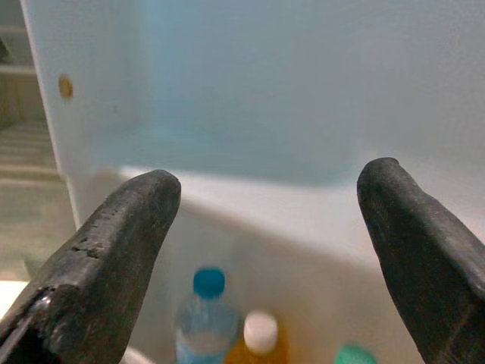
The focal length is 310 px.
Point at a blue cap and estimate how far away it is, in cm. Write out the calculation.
Pixel: (209, 280)
Edge pixels: (193, 282), (224, 282)
Apparent span = 224 − 193 = 31 px
True span ≈ 2.9 cm
Depth = focal length × true span ÷ apparent span = 310 × 2.9 ÷ 31 = 29.0 cm
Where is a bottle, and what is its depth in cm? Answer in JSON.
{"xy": [206, 321], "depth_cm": 29.0}
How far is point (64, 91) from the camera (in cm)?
21.6
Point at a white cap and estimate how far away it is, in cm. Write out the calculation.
Pixel: (260, 324)
Edge pixels: (243, 332), (277, 332)
Apparent span = 277 − 243 = 34 px
True span ≈ 2.9 cm
Depth = focal length × true span ÷ apparent span = 310 × 2.9 ÷ 34 = 26.4 cm
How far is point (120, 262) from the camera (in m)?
0.06
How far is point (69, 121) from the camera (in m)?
0.23
